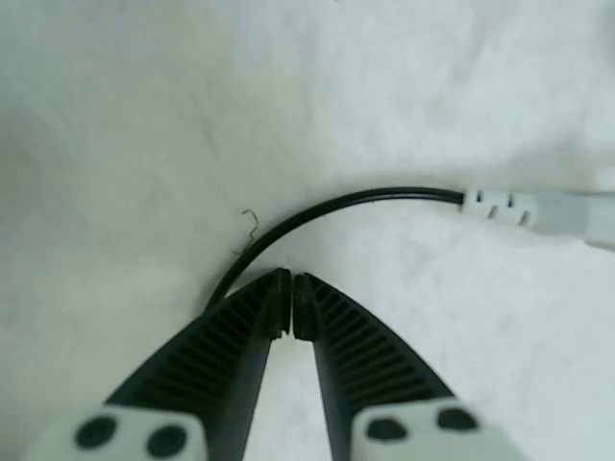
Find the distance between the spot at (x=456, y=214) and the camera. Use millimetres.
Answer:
About 145mm
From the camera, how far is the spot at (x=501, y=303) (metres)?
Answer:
About 0.157m
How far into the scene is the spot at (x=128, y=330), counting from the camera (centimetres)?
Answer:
About 15.3cm
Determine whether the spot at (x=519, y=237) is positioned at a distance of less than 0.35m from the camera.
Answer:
Yes
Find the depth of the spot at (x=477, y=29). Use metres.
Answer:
About 0.132m
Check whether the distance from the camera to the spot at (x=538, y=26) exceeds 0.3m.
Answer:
No
